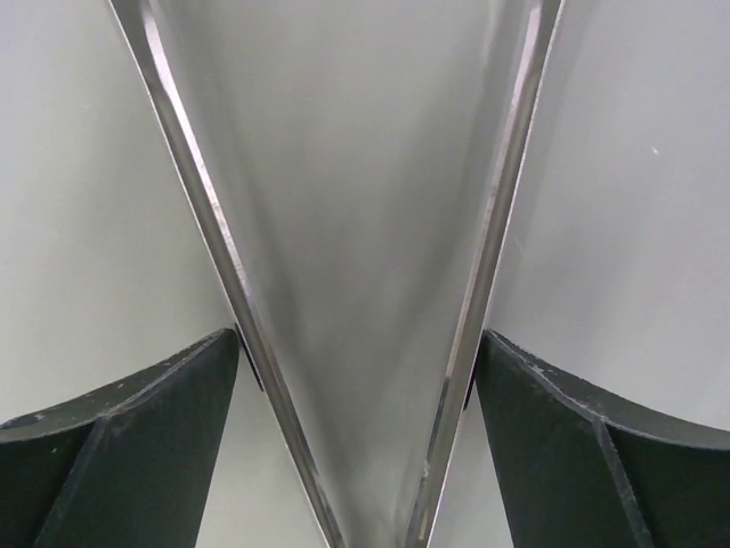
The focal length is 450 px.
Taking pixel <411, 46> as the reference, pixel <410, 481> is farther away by 0.021 meters.
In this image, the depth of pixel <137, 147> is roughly 0.140 meters.
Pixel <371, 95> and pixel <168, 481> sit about 0.119 meters from each other.
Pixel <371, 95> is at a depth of 0.139 meters.
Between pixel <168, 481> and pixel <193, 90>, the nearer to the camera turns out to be pixel <168, 481>.
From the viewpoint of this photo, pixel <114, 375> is 0.151 meters away.
